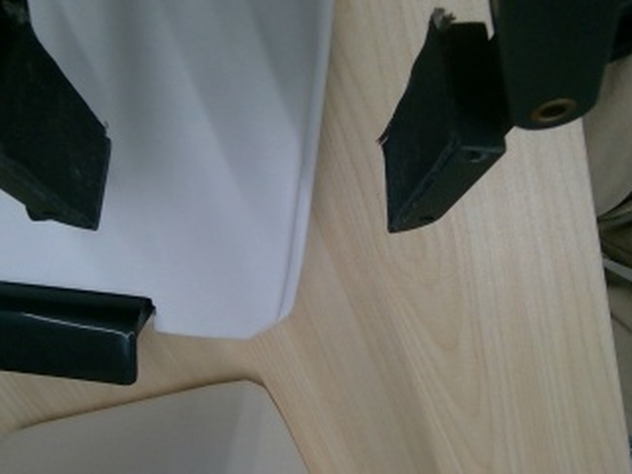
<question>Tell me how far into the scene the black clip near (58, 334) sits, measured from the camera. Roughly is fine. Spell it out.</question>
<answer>Six inches</answer>
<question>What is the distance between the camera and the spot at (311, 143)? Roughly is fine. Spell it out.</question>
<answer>Six inches</answer>
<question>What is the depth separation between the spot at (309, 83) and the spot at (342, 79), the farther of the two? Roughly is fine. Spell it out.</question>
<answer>One inch</answer>
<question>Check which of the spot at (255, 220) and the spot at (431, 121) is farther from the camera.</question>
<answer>The spot at (255, 220)</answer>
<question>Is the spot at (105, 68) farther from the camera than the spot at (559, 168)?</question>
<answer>No</answer>
